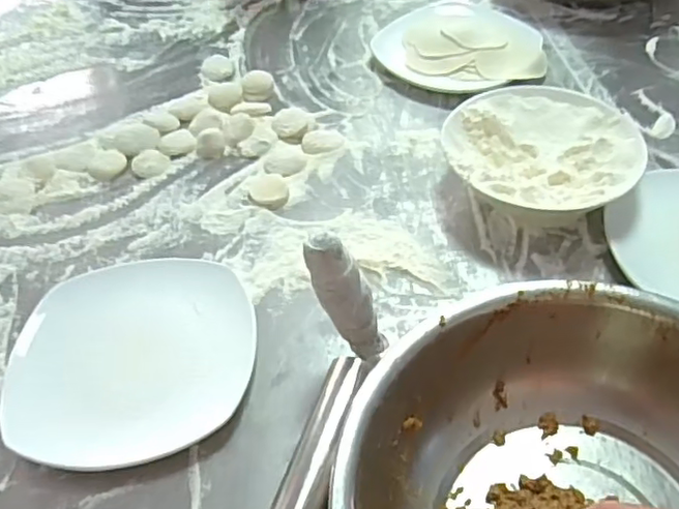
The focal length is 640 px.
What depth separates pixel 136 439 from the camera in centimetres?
45.2

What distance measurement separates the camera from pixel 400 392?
38.8cm

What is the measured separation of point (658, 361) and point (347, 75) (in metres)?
0.48

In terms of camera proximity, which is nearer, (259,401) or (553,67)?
(259,401)

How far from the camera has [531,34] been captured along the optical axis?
0.73 meters

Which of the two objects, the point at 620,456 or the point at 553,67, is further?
the point at 553,67

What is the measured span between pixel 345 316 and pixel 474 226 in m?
0.19

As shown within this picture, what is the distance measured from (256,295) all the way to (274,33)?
431 millimetres

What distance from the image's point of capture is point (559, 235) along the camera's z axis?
554mm

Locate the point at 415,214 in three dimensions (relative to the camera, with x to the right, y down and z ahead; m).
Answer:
(0.070, -0.036, 0.586)

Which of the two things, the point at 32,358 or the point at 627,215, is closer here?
the point at 32,358

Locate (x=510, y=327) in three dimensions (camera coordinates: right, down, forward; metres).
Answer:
(0.114, 0.049, 0.424)

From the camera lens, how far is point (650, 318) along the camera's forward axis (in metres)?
0.40

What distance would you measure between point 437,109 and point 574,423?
378 millimetres

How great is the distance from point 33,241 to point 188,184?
0.15 metres

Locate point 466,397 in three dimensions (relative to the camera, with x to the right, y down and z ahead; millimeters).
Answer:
(86, 97, 432)

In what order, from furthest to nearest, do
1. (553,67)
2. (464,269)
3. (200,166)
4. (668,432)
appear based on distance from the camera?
(553,67) → (200,166) → (464,269) → (668,432)

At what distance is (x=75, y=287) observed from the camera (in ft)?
1.78

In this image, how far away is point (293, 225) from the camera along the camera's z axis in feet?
1.93

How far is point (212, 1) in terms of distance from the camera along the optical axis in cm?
89.6

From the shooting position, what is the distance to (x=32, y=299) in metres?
0.55

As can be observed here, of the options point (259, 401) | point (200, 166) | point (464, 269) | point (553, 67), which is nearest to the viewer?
point (259, 401)

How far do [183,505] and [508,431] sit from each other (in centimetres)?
22.2
